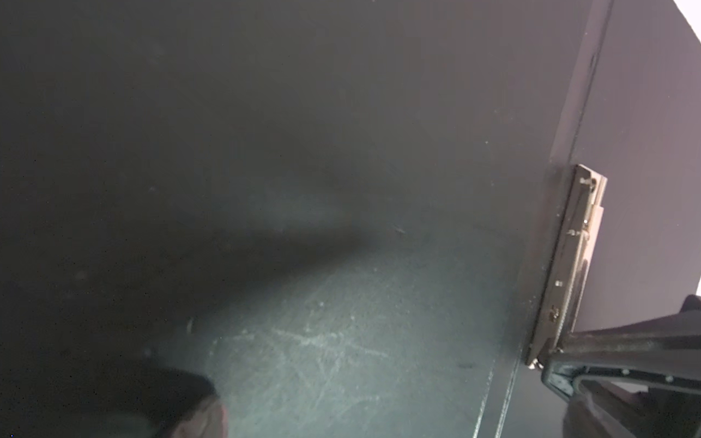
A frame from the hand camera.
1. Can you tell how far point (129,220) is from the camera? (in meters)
approximately 0.080m
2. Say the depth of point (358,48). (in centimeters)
approximately 9.6cm
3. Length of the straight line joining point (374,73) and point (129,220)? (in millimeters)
approximately 66mm
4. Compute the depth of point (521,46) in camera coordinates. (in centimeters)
approximately 12.6cm
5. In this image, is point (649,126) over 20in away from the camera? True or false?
false
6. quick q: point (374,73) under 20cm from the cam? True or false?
true
